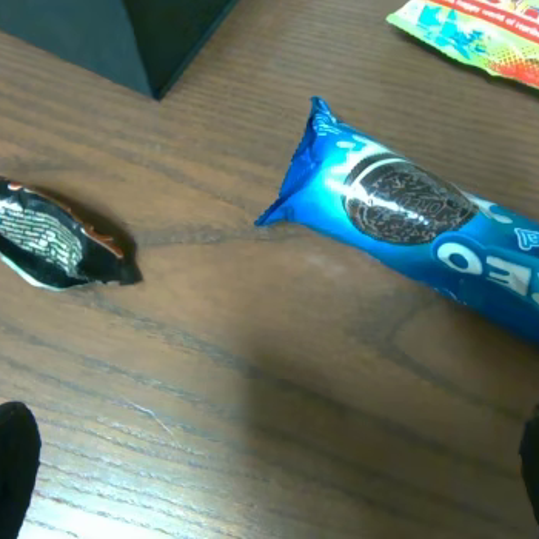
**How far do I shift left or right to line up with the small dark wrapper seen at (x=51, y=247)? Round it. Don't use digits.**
left by nine centimetres

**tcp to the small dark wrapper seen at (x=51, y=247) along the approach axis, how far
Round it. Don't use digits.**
ten centimetres

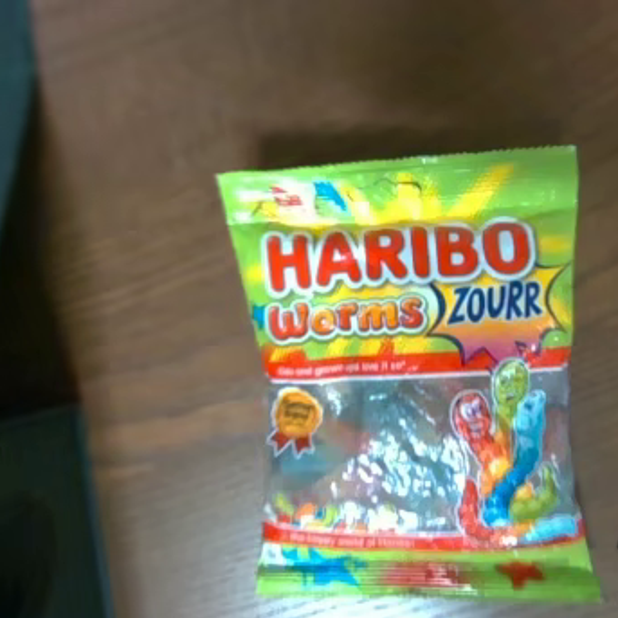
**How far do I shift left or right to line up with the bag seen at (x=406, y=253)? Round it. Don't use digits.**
right by three centimetres

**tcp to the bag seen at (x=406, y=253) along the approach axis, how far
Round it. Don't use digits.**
fifteen centimetres

